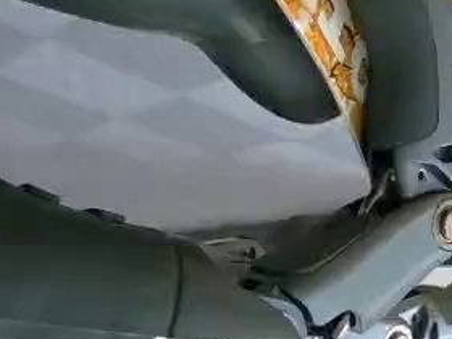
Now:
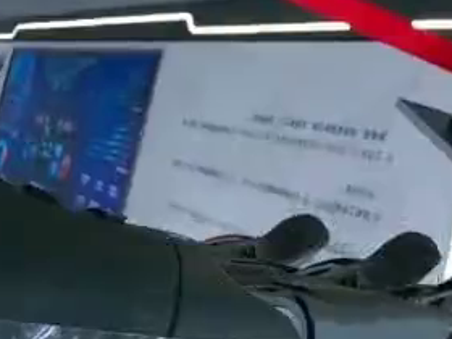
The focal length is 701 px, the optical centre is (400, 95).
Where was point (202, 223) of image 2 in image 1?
out of view
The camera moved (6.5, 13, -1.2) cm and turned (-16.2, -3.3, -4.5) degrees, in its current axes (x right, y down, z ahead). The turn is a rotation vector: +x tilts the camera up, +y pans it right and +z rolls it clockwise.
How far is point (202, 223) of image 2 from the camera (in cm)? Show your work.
In image 1: out of view, so can't triangulate
Depth ≈ 439.0 cm
